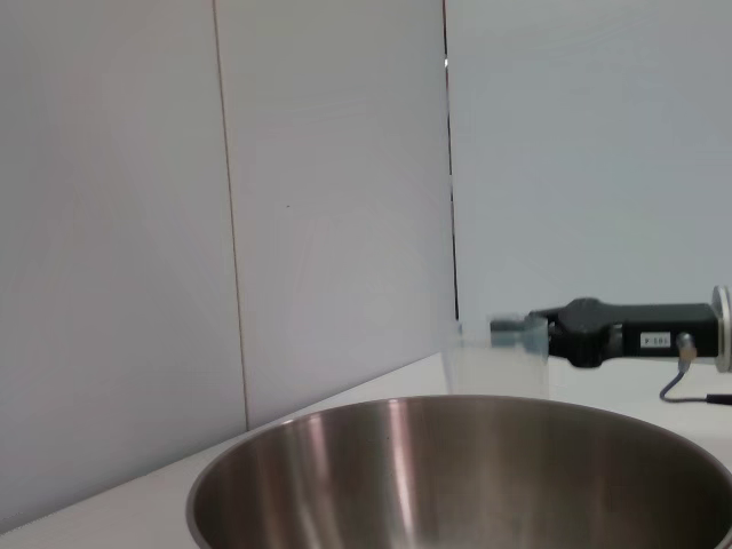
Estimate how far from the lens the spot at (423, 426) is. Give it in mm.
402 mm
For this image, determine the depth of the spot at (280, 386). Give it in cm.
69.3 cm
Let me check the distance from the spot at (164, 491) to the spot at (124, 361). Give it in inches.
4.2 in
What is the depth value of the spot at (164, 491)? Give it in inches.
20.7 in
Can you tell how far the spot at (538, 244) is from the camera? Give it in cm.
87.3 cm
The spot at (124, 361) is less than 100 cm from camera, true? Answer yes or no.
yes
